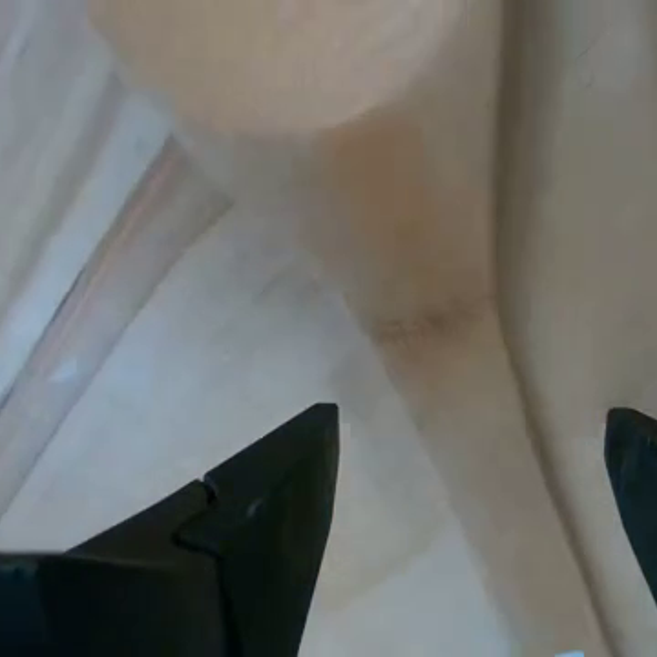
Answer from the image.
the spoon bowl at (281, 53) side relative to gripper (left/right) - Left.
